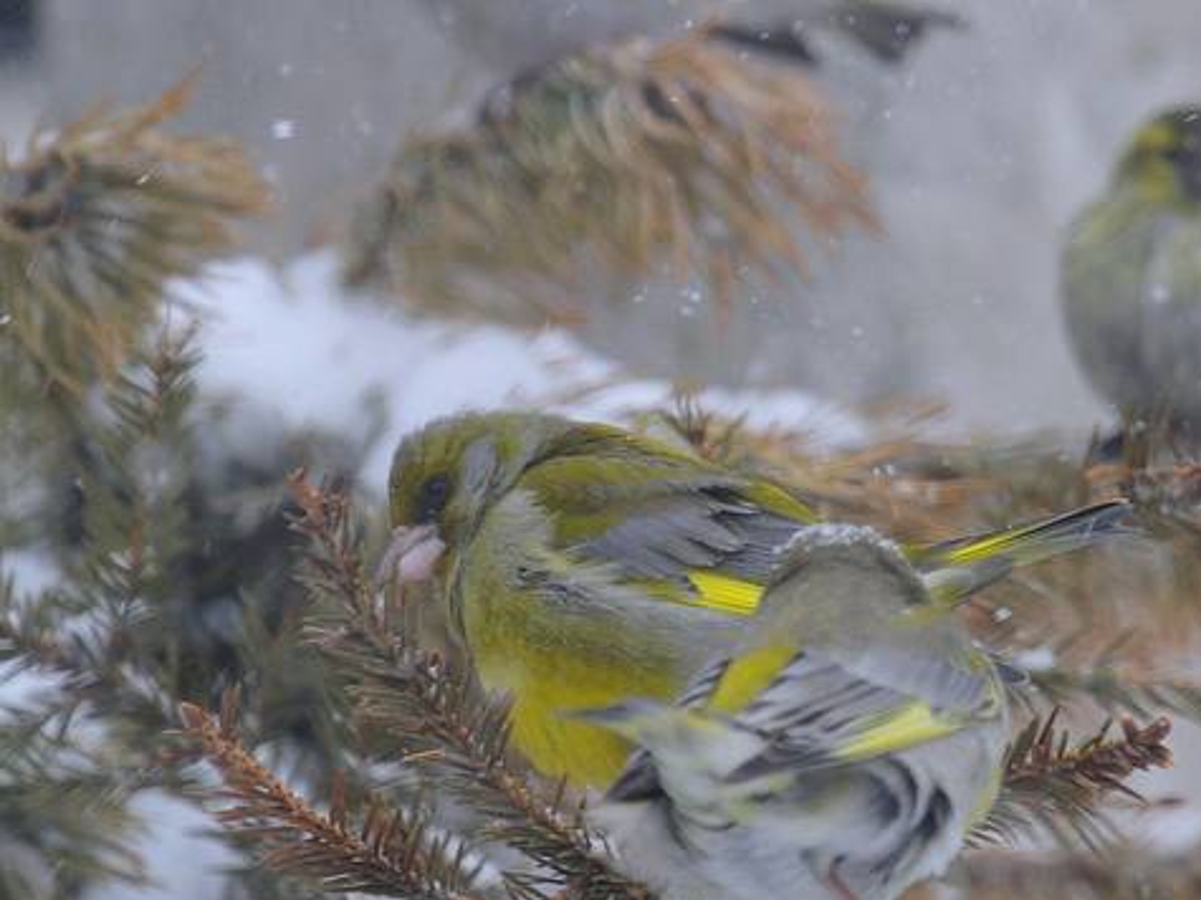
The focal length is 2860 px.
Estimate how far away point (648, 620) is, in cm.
66.7
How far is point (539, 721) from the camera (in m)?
0.662
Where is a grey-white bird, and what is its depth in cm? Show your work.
Location: (812, 749)
Edge pixels: (661, 896), (954, 618)
Size in pixels = √((954 - 661)² + (896 - 618)²) = 404 px
Real size ≈ 7.6 cm
Distance = focal length × real size / size in pixels = 2860 × 7.6 / 404 = 53.8 cm
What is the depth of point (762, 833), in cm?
53.0
